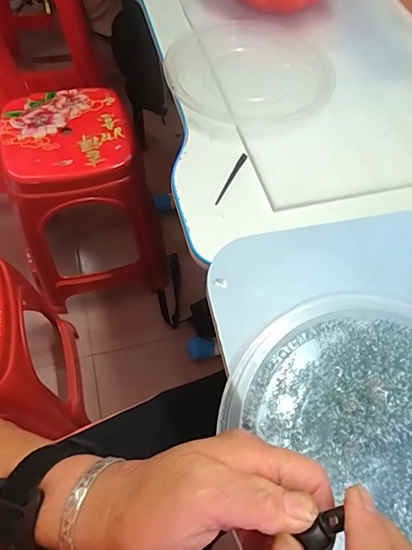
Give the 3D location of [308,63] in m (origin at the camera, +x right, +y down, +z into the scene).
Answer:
(0.145, -0.298, 0.597)

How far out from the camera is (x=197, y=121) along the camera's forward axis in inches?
21.97

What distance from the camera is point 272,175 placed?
20.35 inches

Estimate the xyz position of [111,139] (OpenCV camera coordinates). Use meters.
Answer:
(-0.190, -0.272, 0.848)

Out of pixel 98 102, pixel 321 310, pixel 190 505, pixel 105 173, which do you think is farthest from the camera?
pixel 98 102

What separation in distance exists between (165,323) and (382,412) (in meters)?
0.85

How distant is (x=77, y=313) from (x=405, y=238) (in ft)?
3.00

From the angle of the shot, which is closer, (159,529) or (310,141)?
(159,529)

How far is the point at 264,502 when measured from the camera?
0.616 ft

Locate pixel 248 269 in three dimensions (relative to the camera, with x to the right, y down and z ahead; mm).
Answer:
(36, -5, 366)

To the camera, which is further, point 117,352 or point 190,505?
point 117,352

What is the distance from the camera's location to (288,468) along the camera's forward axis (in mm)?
206

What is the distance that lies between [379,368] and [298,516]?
5.95 inches

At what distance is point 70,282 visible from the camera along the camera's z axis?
101.9 cm

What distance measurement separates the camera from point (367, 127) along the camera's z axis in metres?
0.56

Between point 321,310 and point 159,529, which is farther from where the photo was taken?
point 321,310

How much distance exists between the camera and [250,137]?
1.783 ft

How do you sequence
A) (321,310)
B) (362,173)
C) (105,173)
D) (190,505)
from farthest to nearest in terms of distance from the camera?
(105,173), (362,173), (321,310), (190,505)

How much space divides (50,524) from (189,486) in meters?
0.08

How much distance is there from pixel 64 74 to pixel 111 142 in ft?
2.85

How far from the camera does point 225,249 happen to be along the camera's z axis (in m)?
0.38

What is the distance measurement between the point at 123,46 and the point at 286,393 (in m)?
1.17

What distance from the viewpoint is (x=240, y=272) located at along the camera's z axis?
365mm
